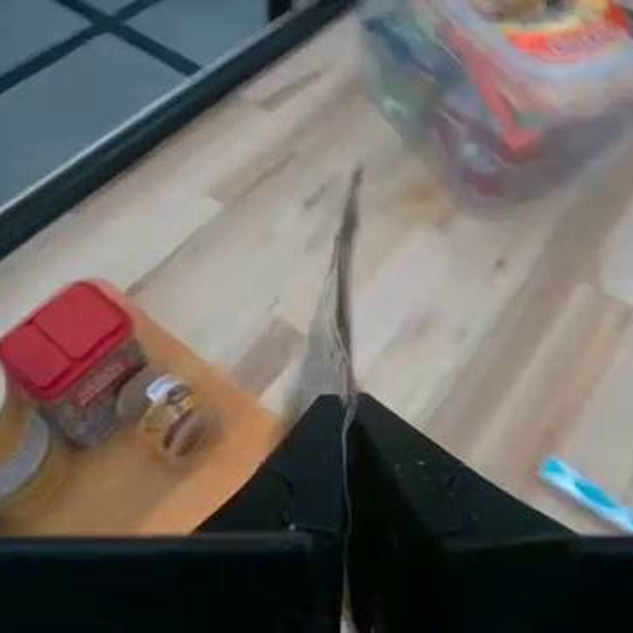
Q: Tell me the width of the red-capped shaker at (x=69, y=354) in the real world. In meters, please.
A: 0.065 metres
